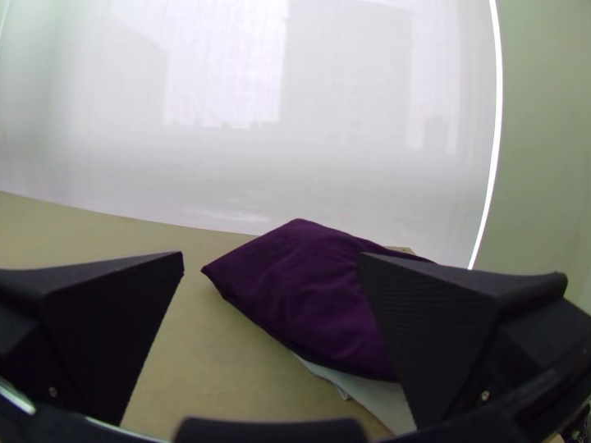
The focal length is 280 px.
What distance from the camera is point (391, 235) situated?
27.43 inches

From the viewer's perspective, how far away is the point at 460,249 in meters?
0.72

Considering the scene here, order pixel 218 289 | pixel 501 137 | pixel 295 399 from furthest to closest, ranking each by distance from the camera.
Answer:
pixel 501 137, pixel 218 289, pixel 295 399

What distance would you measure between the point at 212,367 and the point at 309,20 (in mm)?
687

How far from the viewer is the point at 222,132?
0.62 meters

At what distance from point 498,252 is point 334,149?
2.085 feet

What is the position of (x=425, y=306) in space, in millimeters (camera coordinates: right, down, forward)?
(35, 23, 68)

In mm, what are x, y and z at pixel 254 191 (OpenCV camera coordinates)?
(-98, -71, 661)

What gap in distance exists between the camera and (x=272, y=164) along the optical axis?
64.2 centimetres

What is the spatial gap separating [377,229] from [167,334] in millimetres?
556

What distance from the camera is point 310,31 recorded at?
54.6 cm

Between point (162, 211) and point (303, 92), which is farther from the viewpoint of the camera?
point (162, 211)

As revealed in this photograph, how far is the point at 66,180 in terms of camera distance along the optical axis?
652mm

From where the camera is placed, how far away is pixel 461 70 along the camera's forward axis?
0.57 metres

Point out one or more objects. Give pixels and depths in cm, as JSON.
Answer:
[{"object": "folded cloth", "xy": [296, 287], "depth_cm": 28.0}]

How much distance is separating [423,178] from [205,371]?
2.086 ft

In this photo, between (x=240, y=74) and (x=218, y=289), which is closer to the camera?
(x=218, y=289)

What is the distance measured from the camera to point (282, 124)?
2.018ft
